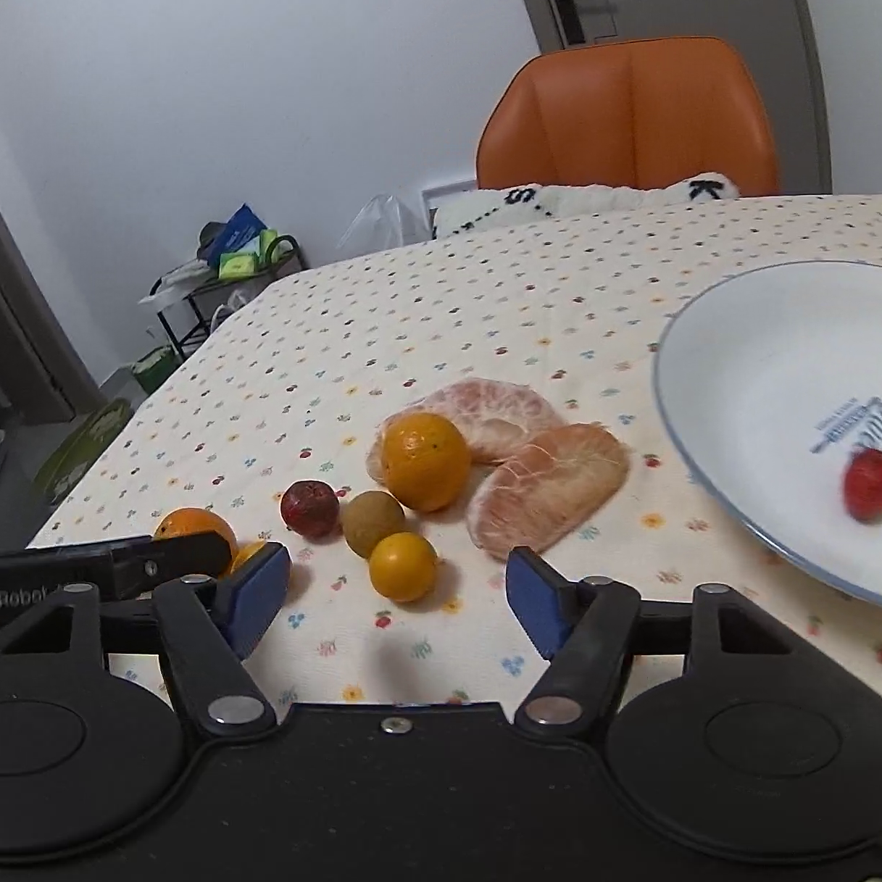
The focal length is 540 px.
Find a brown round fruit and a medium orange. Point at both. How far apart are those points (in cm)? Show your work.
Brown round fruit: pixel (309, 507), depth ≈ 22.4 cm
Medium orange: pixel (426, 461), depth ≈ 20.8 cm
Difference in the image plane ≈ 5.2 cm
Depth difference = 22.4 - 20.8 = 1.6 cm
Distance = sqrt(difference in the image plane^2 + depth difference^2) = sqrt(5.2^2 + 1.6^2) = 5.4 cm
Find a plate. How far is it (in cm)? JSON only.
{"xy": [788, 367], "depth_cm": 20.0}
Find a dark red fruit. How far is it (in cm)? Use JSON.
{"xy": [861, 488], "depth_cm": 13.1}
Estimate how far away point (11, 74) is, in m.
1.594
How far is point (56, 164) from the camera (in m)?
1.880
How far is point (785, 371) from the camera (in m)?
0.200
